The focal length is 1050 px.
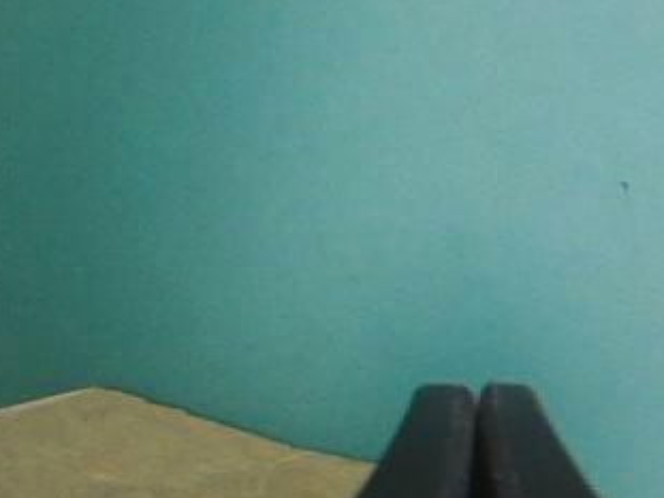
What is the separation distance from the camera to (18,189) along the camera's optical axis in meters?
0.31

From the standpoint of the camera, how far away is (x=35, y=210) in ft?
1.00

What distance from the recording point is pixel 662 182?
28.2cm

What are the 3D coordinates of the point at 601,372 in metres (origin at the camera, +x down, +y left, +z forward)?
(0.034, -0.072, 0.281)

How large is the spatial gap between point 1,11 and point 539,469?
0.26 m

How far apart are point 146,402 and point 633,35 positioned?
0.548ft

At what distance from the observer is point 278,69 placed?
0.30m

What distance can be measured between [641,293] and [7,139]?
18.1 cm

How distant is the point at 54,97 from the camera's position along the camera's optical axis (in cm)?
30.8

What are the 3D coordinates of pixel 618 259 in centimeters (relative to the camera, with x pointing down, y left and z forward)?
(0.3, -7.8, 28.2)

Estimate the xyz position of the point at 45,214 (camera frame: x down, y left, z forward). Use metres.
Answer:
(-0.010, 0.078, 0.306)

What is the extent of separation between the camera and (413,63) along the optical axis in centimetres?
29.5

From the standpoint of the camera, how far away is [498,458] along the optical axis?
3.92 inches

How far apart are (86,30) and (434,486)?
9.50 inches

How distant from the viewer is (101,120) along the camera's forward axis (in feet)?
1.00

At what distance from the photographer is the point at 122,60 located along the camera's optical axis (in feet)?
1.00

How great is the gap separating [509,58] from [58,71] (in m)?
0.13

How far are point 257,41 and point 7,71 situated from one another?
0.07 metres
